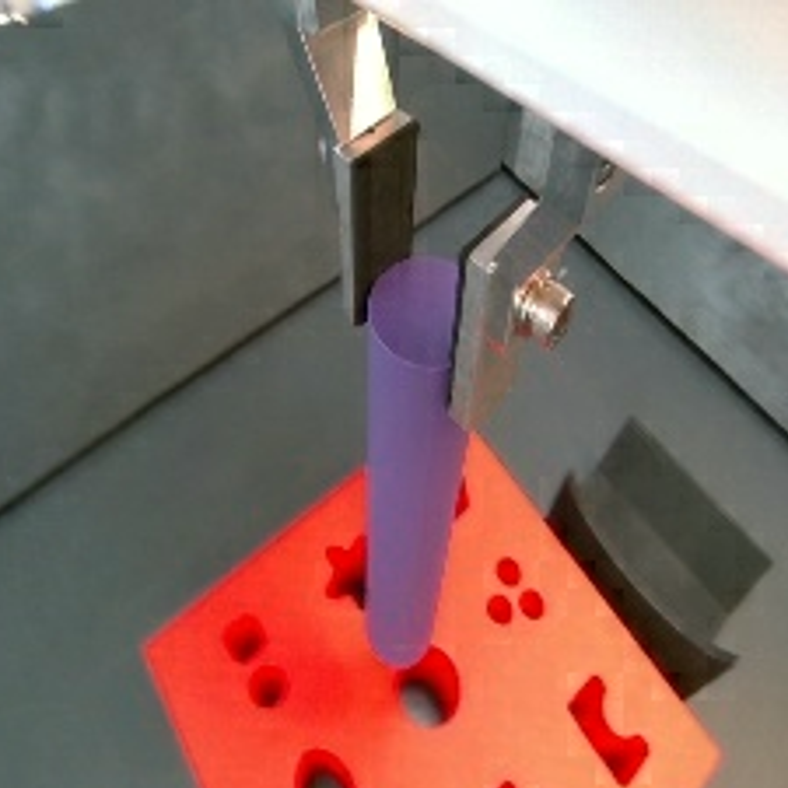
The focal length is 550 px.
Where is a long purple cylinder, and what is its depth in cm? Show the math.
Position in the image: (415, 453)
Edge pixels: (369, 462), (460, 462)
Size in pixels = 460 - 369 = 91 px
Physical size: about 3.1 cm
Depth = focal length * physical size / size in pixels = 550 * 3.1 / 91 = 18.7 cm
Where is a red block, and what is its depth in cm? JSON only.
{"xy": [558, 758], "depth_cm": 28.7}
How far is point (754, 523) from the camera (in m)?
0.417
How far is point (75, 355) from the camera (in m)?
0.382
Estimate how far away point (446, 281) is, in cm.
16.6
